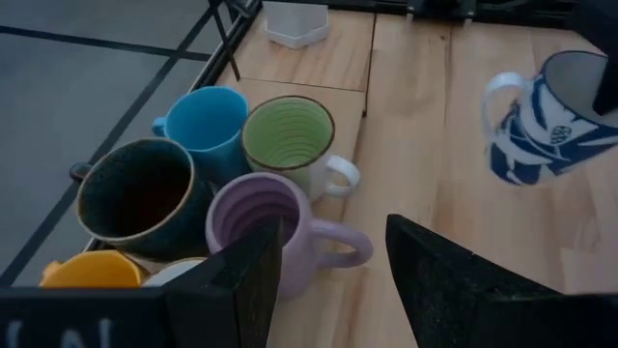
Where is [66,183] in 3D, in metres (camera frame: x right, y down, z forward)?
(-1.247, 0.031, 1.574)

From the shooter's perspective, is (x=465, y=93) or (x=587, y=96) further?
(x=465, y=93)

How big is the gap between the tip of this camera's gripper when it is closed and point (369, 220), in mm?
297

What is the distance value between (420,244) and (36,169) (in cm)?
214.1

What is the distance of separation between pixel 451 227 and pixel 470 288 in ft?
1.175

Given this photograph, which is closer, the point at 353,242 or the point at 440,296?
the point at 440,296

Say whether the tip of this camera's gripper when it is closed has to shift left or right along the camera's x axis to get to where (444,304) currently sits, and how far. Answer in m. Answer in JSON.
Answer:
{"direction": "right", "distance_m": 0.020}

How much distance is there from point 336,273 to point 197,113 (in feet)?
0.788

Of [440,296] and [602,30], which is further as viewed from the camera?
[602,30]

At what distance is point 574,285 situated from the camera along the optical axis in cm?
34.2

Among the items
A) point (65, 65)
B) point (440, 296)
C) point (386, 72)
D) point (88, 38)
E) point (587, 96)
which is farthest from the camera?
point (88, 38)

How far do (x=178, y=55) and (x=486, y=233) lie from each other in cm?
220.5

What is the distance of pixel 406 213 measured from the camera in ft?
1.312

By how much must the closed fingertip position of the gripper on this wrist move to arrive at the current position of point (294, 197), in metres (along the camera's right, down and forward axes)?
(-0.024, -0.002, 0.149)

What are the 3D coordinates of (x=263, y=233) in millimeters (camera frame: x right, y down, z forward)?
(-14, 16, 89)

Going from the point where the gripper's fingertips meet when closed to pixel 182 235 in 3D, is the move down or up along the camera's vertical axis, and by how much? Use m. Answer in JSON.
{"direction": "down", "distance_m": 0.029}

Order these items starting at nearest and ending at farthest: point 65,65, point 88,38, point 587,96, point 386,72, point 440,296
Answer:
point 440,296, point 587,96, point 386,72, point 65,65, point 88,38

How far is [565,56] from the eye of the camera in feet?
0.863

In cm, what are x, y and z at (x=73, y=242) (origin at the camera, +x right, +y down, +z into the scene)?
(-107.3, 29.5, 139.9)

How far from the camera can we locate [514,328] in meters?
0.049

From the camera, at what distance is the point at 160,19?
2.318m

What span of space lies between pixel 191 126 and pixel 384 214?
255 mm

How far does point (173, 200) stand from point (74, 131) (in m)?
1.891

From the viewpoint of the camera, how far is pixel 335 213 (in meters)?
0.361

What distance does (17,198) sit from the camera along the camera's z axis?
1539mm

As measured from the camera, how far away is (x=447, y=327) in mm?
69

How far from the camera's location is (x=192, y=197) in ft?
0.833
